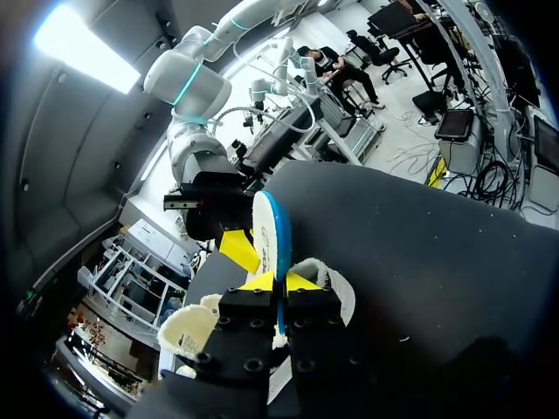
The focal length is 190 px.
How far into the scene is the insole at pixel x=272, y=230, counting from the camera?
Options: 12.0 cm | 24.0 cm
12.0 cm
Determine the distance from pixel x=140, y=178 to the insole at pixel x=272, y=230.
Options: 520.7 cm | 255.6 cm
520.7 cm
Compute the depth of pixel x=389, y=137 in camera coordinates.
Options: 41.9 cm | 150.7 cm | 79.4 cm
150.7 cm
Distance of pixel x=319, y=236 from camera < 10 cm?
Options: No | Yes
No
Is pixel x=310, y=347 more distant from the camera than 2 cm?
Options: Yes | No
Yes
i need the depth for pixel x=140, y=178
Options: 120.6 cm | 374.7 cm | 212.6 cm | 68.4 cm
374.7 cm
